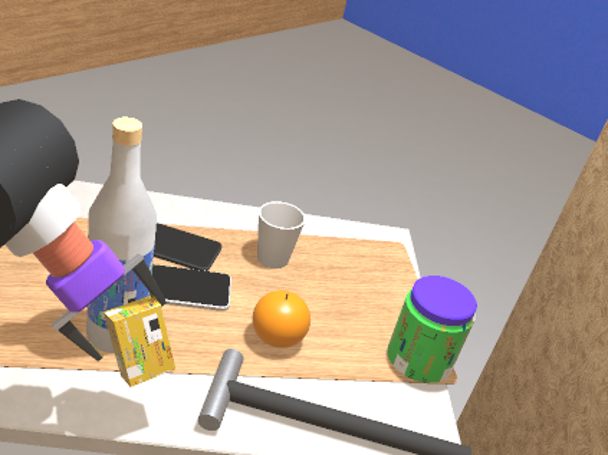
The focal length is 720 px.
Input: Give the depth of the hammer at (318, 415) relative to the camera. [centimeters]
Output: 83.3
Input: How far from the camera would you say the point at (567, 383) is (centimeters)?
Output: 113.6
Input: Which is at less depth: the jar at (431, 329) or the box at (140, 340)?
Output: box
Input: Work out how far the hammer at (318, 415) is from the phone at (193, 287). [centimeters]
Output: 27.1
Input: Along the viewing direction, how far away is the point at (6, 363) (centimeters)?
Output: 83.0
